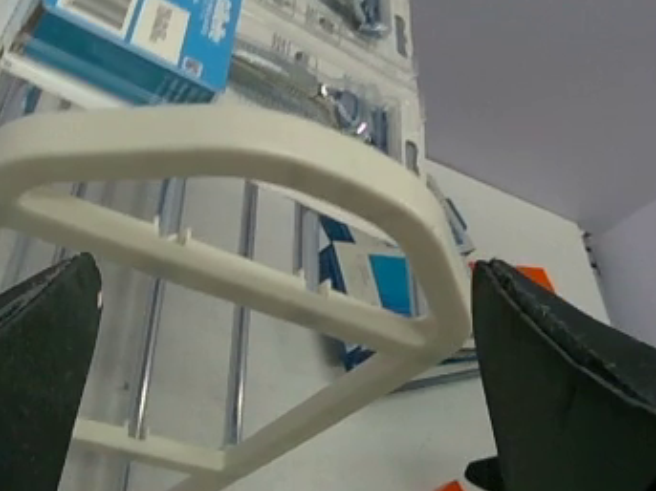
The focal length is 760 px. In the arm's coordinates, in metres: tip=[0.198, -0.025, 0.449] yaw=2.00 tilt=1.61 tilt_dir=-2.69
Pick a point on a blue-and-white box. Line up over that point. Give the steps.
Blue-and-white box: pixel (140, 4)
Where the gripper would land: below the image
Gap right in the image ≈ -0.031 m
Gap up in the image ≈ 0.139 m
Image right, in the arm's axes = (cos(yaw), sin(yaw)) = (cos(2.00), sin(2.00)) = (-0.416, 0.909)
Image up, in the arm's axes = (-sin(yaw), cos(yaw)) = (-0.909, -0.416)
Move = gap right × image right + gap up × image up = -0.031 × (-0.416, 0.909) + 0.139 × (-0.909, -0.416) = (-0.113, -0.086) m
Target = tip + move = (0.198, -0.025) + (-0.113, -0.086) = (0.085, -0.111) m
Length of the move = √((-0.113)² + (-0.086)²) = 0.142 m
Already lined up (within 0.02 m)? 0.142 ≥ 0.02, so no
